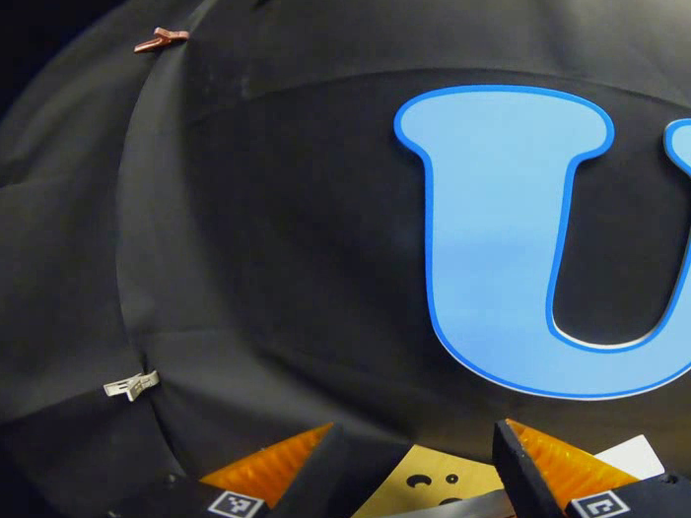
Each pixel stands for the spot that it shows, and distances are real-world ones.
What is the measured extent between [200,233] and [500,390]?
18.96 inches

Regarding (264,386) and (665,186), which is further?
(264,386)

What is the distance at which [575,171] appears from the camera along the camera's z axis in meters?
0.183

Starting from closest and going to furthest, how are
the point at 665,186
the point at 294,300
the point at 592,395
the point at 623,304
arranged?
the point at 665,186 < the point at 623,304 < the point at 592,395 < the point at 294,300

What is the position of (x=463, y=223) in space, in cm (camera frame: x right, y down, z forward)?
(9.7, -3.6, 24.9)

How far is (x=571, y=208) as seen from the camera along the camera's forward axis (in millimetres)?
193

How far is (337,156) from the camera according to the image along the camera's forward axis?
29.9 cm

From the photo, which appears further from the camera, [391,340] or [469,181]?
[391,340]

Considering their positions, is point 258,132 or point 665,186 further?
point 258,132

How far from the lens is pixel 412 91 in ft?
0.773

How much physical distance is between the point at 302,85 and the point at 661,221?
0.368 metres

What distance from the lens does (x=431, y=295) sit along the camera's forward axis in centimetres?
28.7

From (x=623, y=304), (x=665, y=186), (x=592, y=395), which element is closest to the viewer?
(x=665, y=186)

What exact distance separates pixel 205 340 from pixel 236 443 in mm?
250

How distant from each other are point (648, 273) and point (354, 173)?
28.1 centimetres

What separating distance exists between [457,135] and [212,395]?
0.573 metres

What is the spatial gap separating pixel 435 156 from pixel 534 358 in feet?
0.752

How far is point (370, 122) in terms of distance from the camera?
26.8 centimetres

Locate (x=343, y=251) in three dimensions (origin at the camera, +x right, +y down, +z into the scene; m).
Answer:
(-0.002, -0.009, 0.332)

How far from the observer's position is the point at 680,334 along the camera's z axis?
0.150 meters

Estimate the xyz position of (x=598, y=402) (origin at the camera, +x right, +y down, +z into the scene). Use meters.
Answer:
(0.259, 0.169, 0.219)

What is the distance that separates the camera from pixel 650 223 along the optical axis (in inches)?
6.12

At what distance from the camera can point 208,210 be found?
447mm
